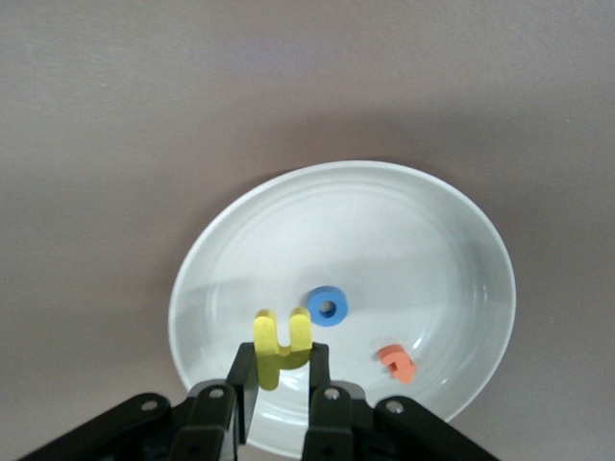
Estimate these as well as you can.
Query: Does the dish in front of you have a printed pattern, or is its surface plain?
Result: Its surface is plain and glossy, with no printed pattern.
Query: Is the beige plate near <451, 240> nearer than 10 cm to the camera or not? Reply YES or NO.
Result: NO
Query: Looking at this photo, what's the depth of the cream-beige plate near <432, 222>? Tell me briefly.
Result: Roughly 21.0 cm.
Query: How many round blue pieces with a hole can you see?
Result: Just one
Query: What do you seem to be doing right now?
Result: I seem to be picking up or placing a yellow piece at the white dish.
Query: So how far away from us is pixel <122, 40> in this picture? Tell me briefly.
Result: Roughly 17.9 cm.
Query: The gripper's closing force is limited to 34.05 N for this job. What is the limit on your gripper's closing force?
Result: The closing force is limited to 34.05 N.
